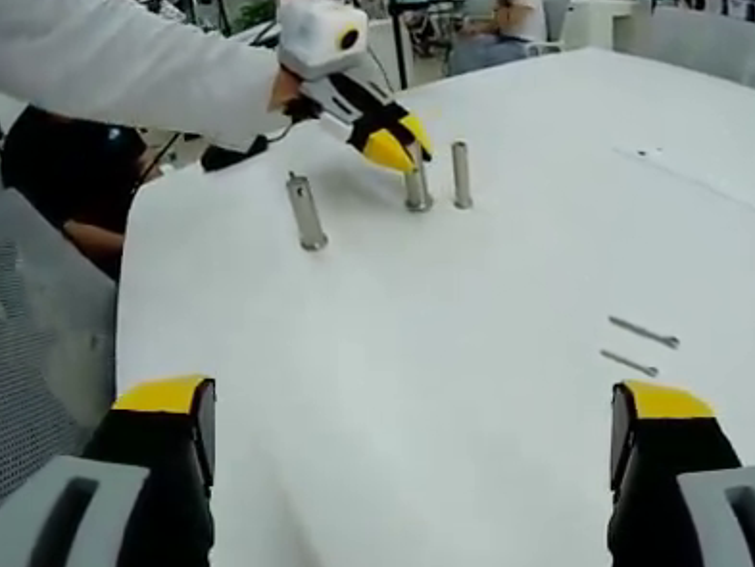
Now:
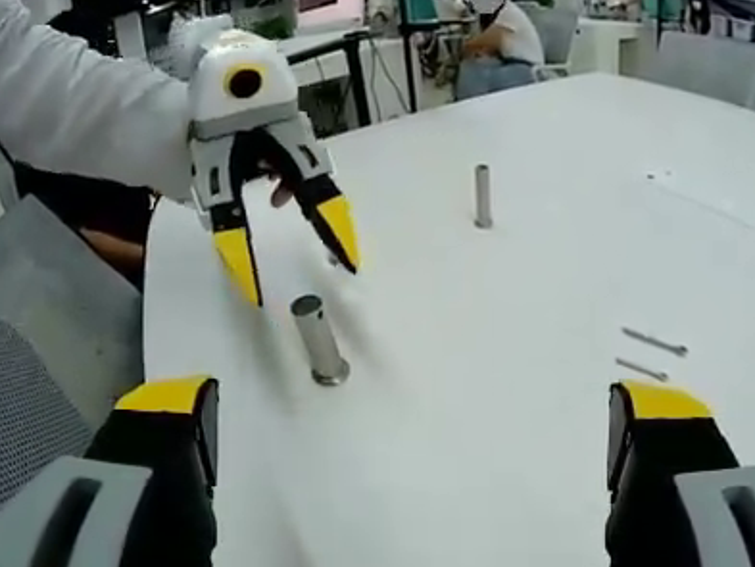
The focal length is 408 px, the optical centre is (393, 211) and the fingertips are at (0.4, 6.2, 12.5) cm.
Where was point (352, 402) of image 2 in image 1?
[345, 388]
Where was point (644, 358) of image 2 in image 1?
[632, 350]
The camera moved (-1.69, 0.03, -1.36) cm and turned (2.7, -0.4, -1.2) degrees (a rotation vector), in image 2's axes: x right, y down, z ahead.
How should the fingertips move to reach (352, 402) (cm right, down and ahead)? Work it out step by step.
Same point in image 1: (345, 388)
Lens distortion: too large to triangulate
Depth ≈ 23.8 cm
Right of the camera ≈ -2.6 cm
Down from the camera ≈ 12.1 cm
From the fingertips = (right, down, depth) − fingertips = (-2.6, 12.1, 23.8) − (0.4, 6.2, 12.5) = (-3.0, 5.9, 11.3) cm
Between the fingers? no
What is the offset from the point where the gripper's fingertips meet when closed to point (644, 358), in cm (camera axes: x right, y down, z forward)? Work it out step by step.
Same point in image 1: (632, 350)
Lens distortion: too large to triangulate
Depth ≈ 22.5 cm
Right of the camera ≈ 17.0 cm
Down from the camera ≈ 9.9 cm
From the fingertips = (right, down, depth) − fingertips = (17.0, 9.9, 22.5) − (0.4, 6.2, 12.5) = (16.6, 3.7, 10.0) cm
Between the fingers? no
